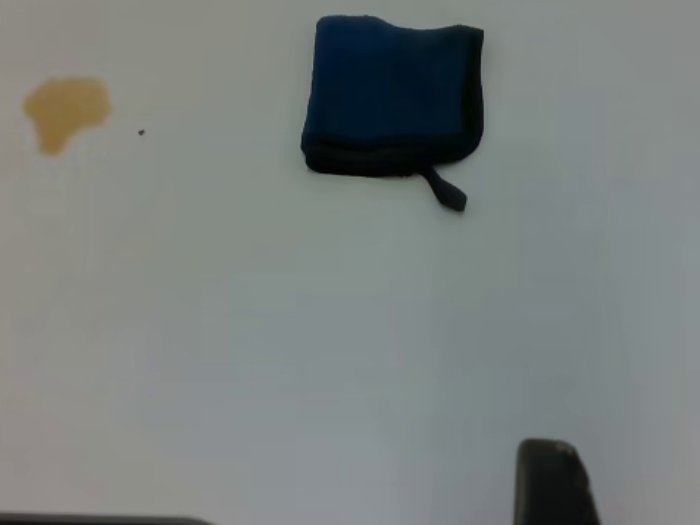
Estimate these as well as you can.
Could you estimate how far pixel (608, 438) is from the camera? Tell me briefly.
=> Along the camera's viewing axis, pixel (608, 438) is 46.8cm out.
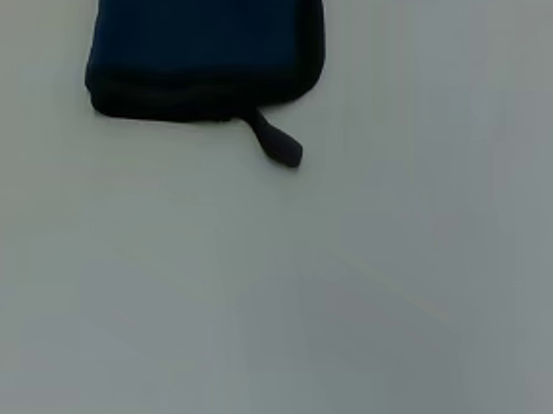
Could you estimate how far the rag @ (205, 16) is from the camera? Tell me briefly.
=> Along the camera's viewing axis, the rag @ (205, 16) is 56.6cm out.
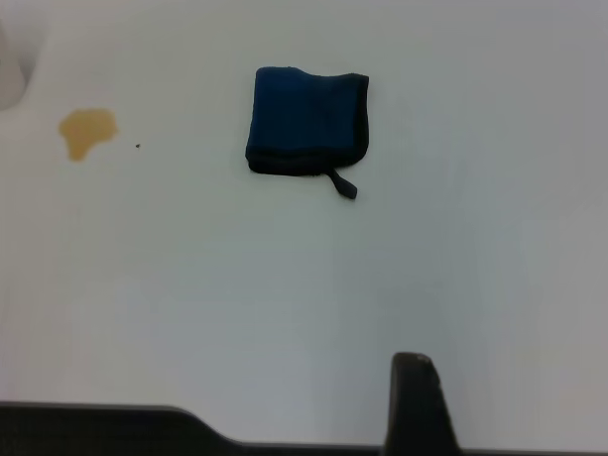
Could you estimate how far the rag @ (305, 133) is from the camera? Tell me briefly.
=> Along the camera's viewing axis, the rag @ (305, 133) is 56.0cm out.
